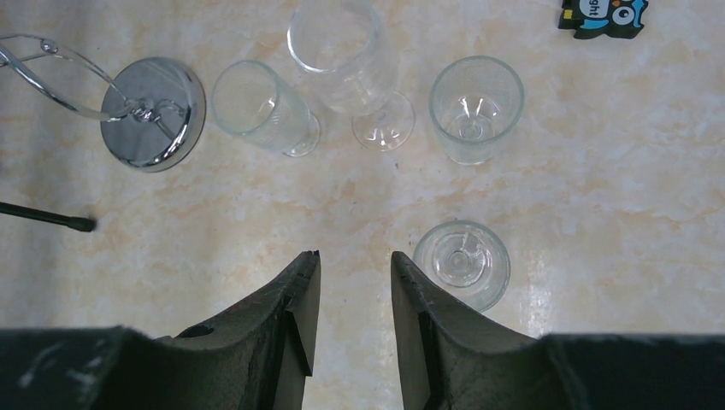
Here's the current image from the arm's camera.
The estimated depth of the spot at x=165, y=219 from the camera is 0.46 m.
The estimated depth of the spot at x=386, y=46 from the camera is 0.25 m.
The estimated depth of the spot at x=555, y=279 from the camera is 0.35 m.
The estimated depth of the spot at x=456, y=167 from the camera is 0.38 m.
The estimated depth of the spot at x=399, y=86 from the camera is 0.40 m.
The estimated depth of the spot at x=592, y=135 from the camera is 0.35 m.
